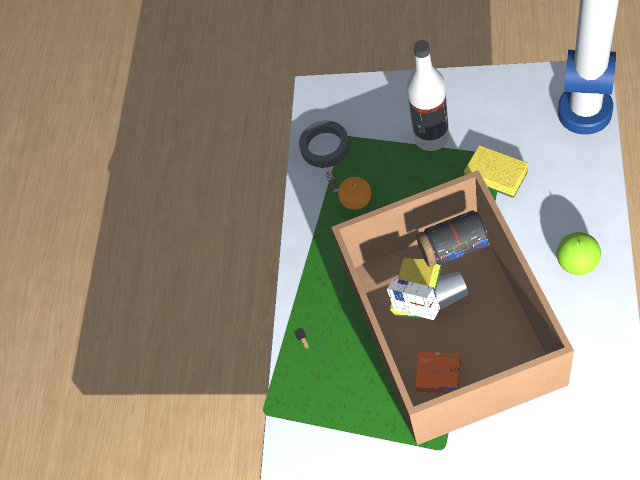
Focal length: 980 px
Is the gap between the camera and the jar at <452, 238> smaller than 300cm? True or false?
True.

camera to the bottle at <427, 101> distance pls
In centimetres, please. Roughly is fine. Reply in plain English.
In camera coordinates, the bottle at <427, 101> has a depth of 195cm.

Is the box at <437, 372> less than 100cm from the camera? True or false?
False.

Quick sanity check: pixel <283, 115> more than 200cm out from the camera? True or false?
True.

Please tell me the depth of pixel <528, 323> as seen from the camera. In centimetres, please. Roughly is fine. Reply in plain English.
By my estimate, pixel <528, 323> is 187cm from the camera.

